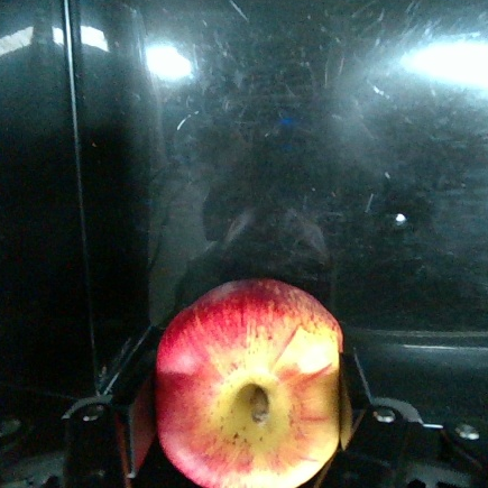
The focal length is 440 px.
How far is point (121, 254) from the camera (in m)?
0.213
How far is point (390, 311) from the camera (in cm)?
21.0
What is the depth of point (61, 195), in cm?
19.0
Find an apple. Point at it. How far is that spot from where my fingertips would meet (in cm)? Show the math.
Where the fingertips would meet: pixel (250, 387), depth ≈ 16.4 cm
Apple: pixel (247, 392), depth ≈ 14.1 cm
Ahead = object depth - fingertip depth = 14.1 - 16.4 = -2.3 cm
Right of the fingertips ≈ 0.1 cm
Down from the fingertips ≈ -0.7 cm
Total distance = √(ahead² + right² + down²) = √((-2.3)² + 0.1² + (-0.7)²) = 2.4 cm
